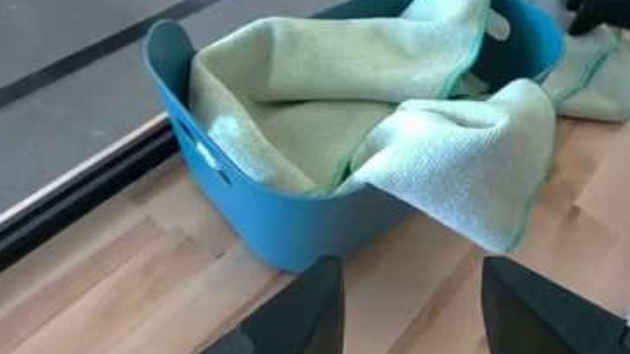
From the end effector fingertips to the teal basket @ 296,229 it is 22.4 centimetres.
